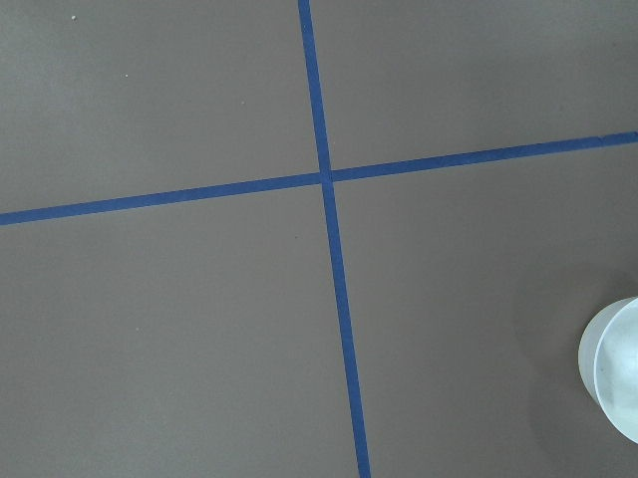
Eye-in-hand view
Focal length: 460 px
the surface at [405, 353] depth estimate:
39 centimetres
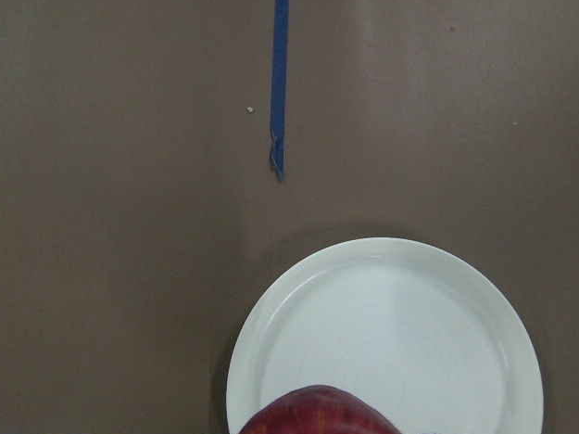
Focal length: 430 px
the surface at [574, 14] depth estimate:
30 centimetres
